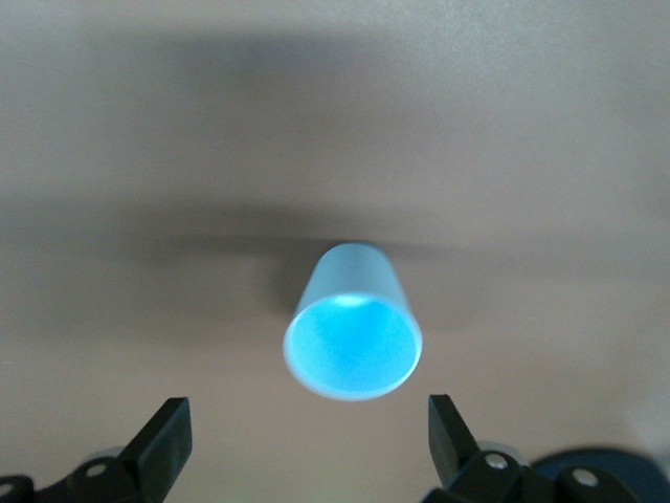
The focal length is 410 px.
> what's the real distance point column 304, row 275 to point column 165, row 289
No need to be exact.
approx 111 mm
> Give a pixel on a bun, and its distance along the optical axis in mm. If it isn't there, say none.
none
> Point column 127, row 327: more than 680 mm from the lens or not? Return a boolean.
False
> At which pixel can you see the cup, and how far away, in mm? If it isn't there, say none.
column 355, row 330, 293 mm
